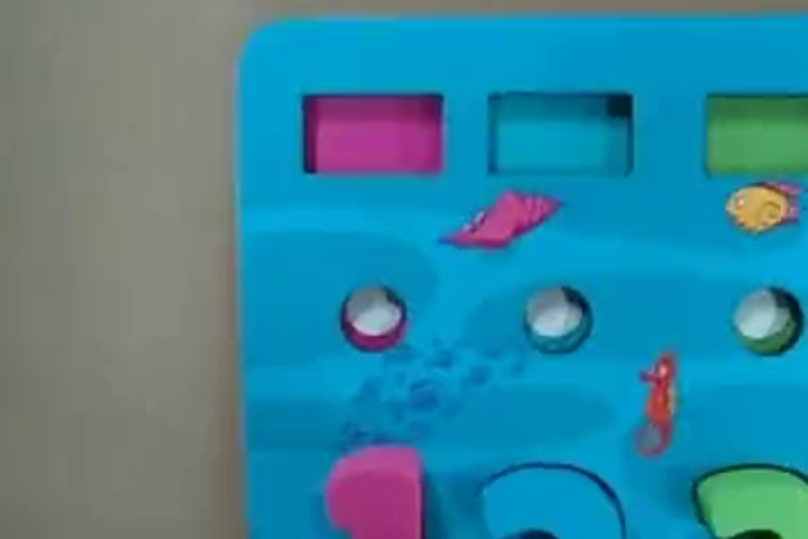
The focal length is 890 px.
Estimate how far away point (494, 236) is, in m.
0.159
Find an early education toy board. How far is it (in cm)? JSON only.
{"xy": [756, 323], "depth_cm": 16.0}
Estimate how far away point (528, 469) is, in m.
0.161
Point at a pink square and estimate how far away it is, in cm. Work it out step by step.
Pixel: (354, 135)
Endpoints: (304, 134), (441, 134)
Apparent size = 441 - 304 = 137 px
Actual size ≈ 2.5 cm
Distance = focal length × actual size / apparent size = 890 × 2.5 / 137 = 16.2 cm
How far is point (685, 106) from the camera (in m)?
0.155
